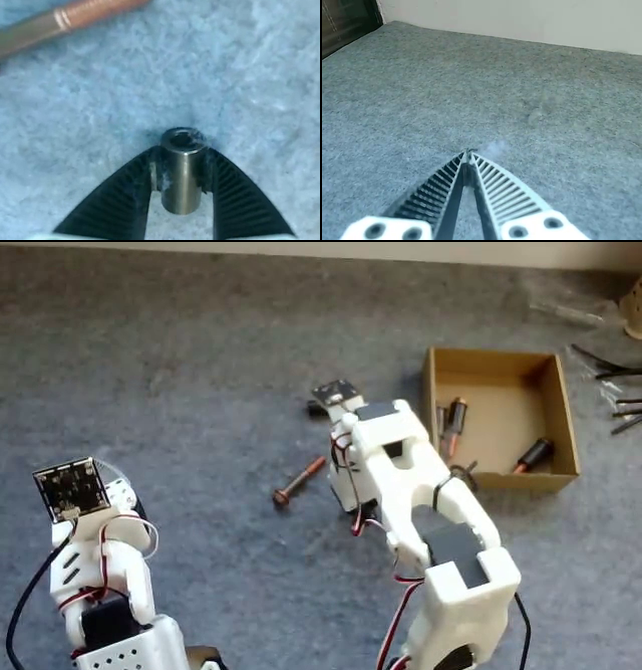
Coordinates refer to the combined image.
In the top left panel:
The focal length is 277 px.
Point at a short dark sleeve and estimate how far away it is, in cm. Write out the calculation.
Position in the image: (182, 178)
Edges: (177, 128), (182, 215)
Apparent size = √((182 − 177)² + (215 − 128)²) = 87 px
Actual size ≈ 3.6 cm
Depth = focal length × actual size / apparent size = 277 × 3.6 / 87 = 11.5 cm
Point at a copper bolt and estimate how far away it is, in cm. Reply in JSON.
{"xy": [65, 15], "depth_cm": 8.6}
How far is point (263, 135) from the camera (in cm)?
11.4
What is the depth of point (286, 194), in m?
0.129
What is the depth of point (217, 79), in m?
0.102
